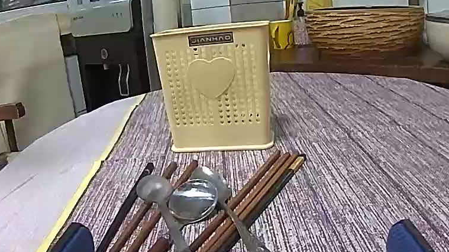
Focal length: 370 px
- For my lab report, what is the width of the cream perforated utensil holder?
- 132 millimetres.
